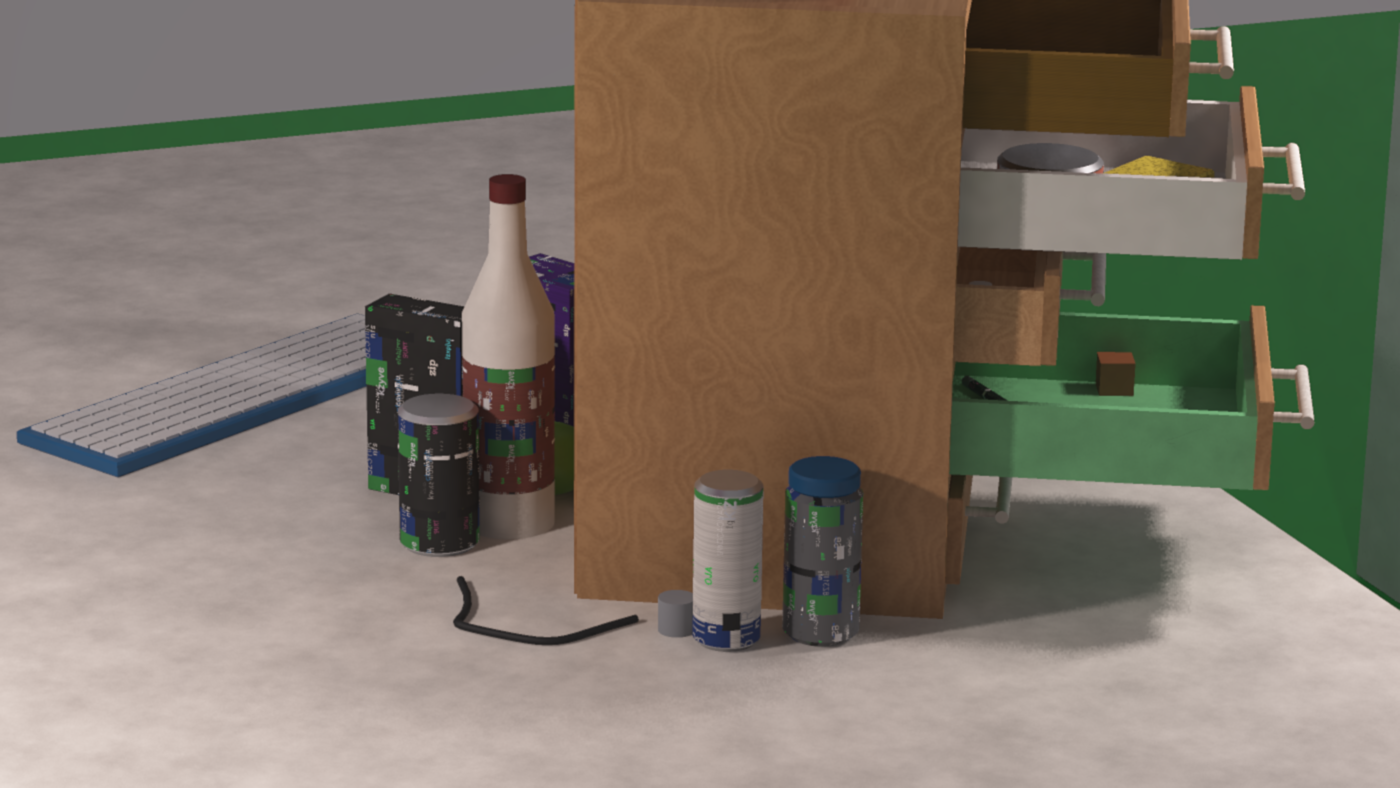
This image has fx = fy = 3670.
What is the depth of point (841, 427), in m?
2.87
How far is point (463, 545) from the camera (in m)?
3.02
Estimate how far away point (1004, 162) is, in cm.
292.6
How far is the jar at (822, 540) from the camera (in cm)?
285.9
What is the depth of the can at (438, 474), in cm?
301.3
